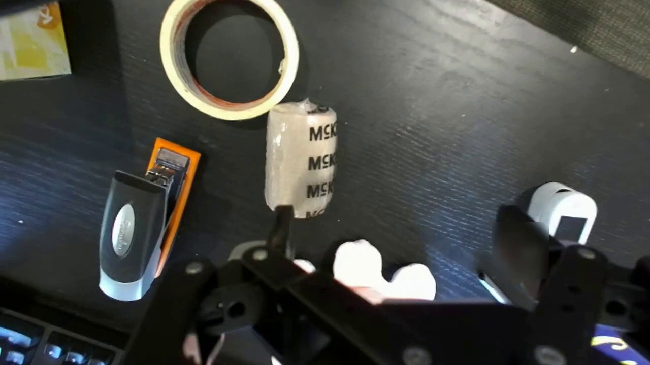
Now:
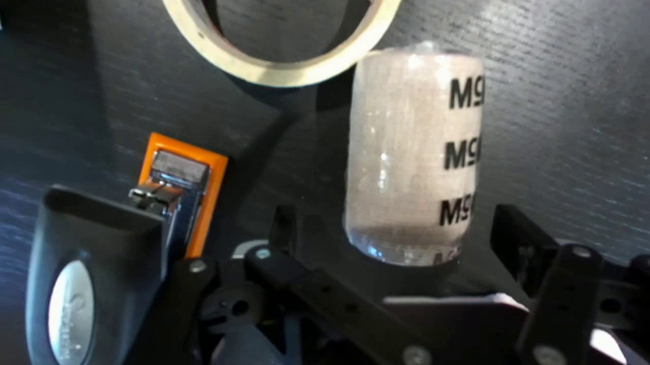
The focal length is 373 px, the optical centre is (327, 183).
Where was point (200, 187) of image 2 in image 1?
[184, 170]
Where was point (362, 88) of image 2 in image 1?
[269, 125]
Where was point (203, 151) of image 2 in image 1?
[187, 149]
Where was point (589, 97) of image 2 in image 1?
[410, 129]
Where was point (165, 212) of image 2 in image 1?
[165, 183]
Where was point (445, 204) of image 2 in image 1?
[309, 187]
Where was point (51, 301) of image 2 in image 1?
[115, 221]
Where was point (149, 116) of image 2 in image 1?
[155, 126]
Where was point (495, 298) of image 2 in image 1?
[357, 242]
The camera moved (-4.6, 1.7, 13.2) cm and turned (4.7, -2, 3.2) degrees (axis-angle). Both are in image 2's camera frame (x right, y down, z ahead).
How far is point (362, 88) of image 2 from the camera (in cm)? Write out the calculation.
Same point in image 1: (269, 125)
Lens distortion: small
Without the rotation = (269, 125) rotated by (-4.7, 2, -3.2) degrees = (280, 159)
Shift in x = 280 − 362 = -82 px
Pixels from centre = 280 − 327 = -47 px
Depth = (focal length × move right − pixels from centre × move ahead) / shift = (373 × (-4.6) − (-47) × 13.2) / (-82) = (-1715.8 − (-620.4)) / (-82) = -1095.4 / (-82) = 13.4 cm
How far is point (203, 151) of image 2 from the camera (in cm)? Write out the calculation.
Same point in image 1: (187, 149)
Lens distortion: small
Without the rotation = (187, 149) rotated by (-4.7, 2, -3.2) degrees = (201, 187)
Shift in y = 187 − 151 = 36 px
Pixels from centre = 187 − 183 = 4 px
Depth = (focal length × move down − pixels from centre × move ahead) / shift = (373 × 1.7 − 4 × 13.2) / 36 = (634.1 − 52.8) / 36 = 581.3 / 36 = 16.1 cm
